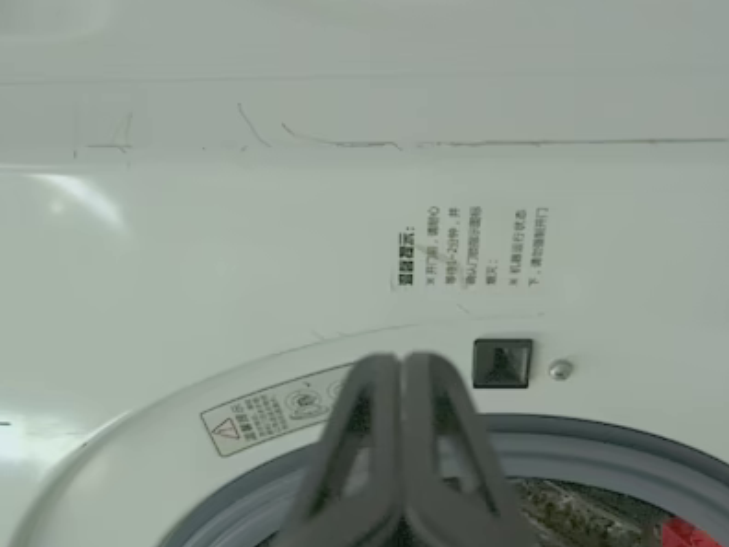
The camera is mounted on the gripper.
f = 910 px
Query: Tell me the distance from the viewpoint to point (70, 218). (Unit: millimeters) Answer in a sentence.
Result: It's roughly 287mm from the lens.
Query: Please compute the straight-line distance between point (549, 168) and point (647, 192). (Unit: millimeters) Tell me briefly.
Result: roughly 32mm
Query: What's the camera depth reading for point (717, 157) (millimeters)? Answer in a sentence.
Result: It's roughly 270mm from the lens.
